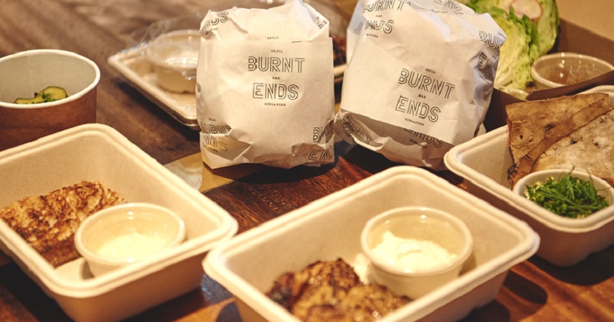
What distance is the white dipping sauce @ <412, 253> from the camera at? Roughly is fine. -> 27 inches.
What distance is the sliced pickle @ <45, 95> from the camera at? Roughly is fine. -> 33 inches.
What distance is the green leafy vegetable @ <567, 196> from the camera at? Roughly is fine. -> 29 inches.
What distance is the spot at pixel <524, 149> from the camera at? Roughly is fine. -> 32 inches.
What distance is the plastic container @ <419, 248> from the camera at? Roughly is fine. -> 28 inches.
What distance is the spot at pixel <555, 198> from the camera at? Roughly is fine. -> 29 inches.
